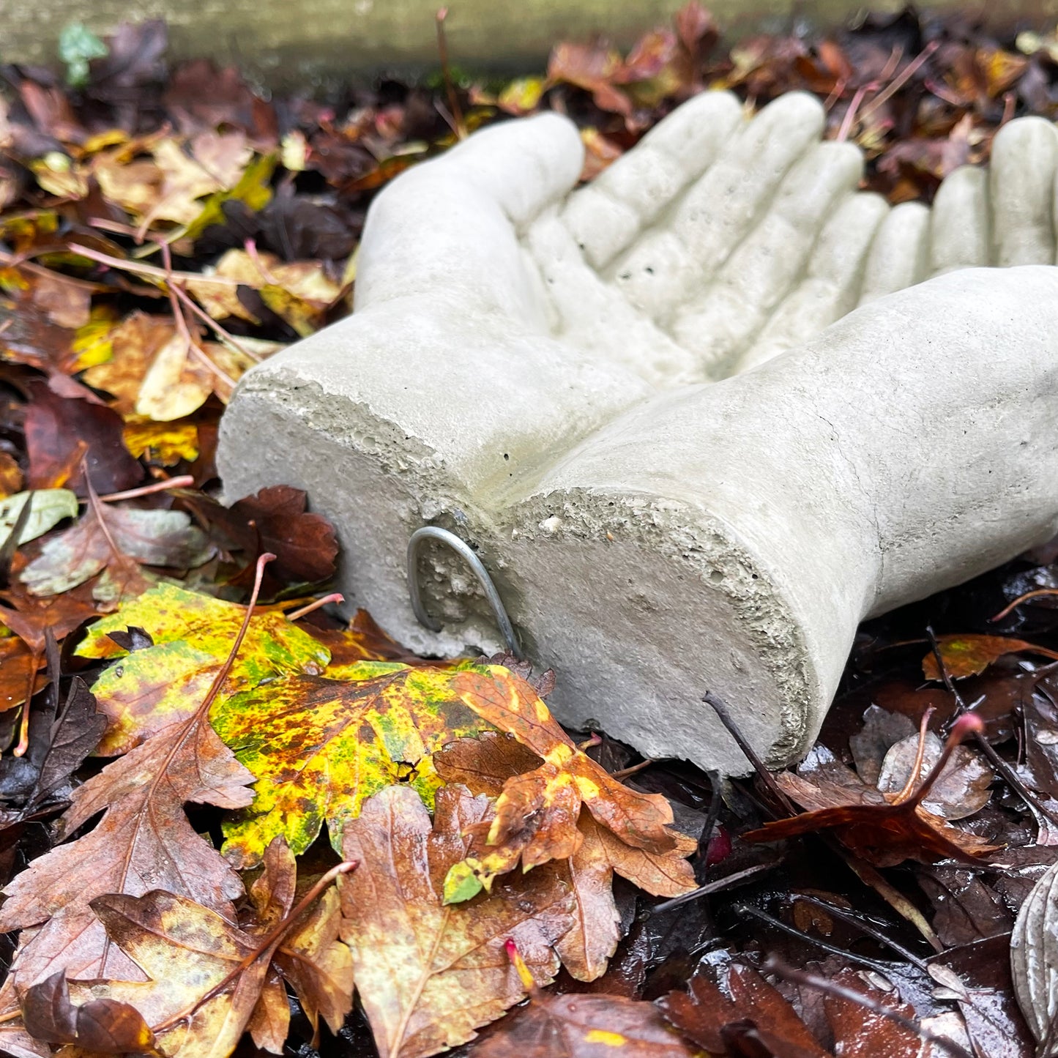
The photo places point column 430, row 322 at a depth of thirty centimetres.
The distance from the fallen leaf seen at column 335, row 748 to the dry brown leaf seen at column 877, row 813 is ten centimetres.
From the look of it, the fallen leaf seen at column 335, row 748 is twenty-five centimetres from the camera.
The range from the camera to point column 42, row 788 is twenty-six centimetres.
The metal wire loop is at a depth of twenty-seven centimetres.
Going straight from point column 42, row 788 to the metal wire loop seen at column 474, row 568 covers nine centimetres.
